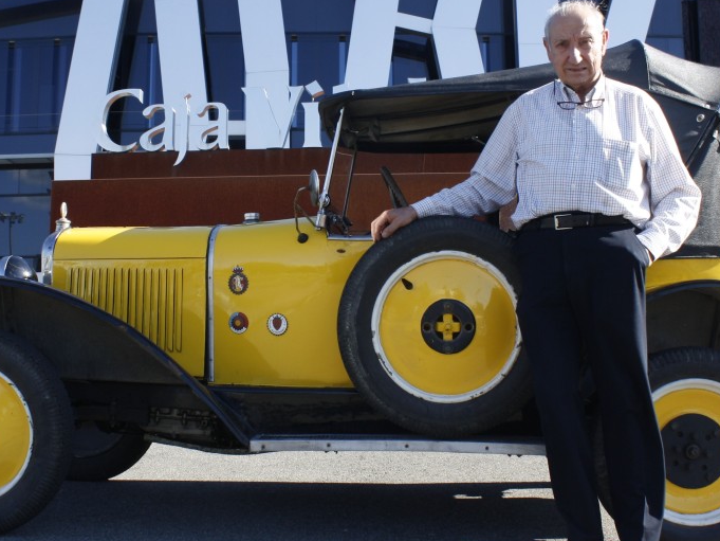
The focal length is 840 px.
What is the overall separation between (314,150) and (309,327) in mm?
13335

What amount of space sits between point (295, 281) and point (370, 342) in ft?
1.79

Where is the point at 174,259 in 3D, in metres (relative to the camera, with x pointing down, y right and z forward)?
(-0.05, -0.91, 4.08)

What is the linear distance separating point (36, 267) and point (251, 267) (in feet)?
62.4

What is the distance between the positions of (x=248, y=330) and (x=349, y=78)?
54.1 ft

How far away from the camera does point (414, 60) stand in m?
21.8

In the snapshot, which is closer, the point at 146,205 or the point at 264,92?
the point at 146,205

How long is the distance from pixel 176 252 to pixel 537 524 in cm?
216

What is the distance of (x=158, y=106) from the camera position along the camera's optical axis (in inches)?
712

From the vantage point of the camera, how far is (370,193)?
1164 cm

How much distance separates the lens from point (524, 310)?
3.25m

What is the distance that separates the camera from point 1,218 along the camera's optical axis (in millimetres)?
22185

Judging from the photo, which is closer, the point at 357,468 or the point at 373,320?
the point at 373,320

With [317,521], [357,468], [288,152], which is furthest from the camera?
[288,152]

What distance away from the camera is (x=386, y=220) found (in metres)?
3.61

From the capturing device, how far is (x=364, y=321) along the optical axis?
356 cm

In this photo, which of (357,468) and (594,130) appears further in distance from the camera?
(357,468)

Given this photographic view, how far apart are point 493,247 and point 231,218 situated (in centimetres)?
1086

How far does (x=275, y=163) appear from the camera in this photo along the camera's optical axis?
16704 millimetres

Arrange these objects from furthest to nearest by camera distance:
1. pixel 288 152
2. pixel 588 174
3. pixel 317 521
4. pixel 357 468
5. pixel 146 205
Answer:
pixel 288 152 → pixel 146 205 → pixel 357 468 → pixel 317 521 → pixel 588 174

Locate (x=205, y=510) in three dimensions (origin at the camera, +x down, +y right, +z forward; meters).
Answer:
(1.19, -0.77, 4.12)

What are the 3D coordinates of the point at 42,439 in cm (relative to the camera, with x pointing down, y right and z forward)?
(72, -134, 350)

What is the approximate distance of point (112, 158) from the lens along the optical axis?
17.7 metres
